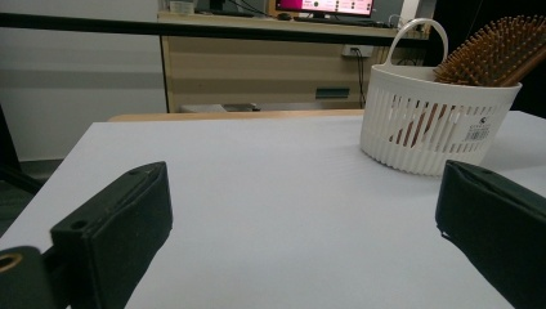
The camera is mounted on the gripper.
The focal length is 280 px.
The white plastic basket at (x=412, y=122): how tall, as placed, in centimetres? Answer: 10.0 cm
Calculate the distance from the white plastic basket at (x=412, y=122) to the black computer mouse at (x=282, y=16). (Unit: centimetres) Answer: 139.1 cm
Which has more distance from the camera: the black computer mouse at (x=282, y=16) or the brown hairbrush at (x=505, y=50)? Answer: the black computer mouse
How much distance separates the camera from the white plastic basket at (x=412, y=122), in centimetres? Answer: 28.3 cm
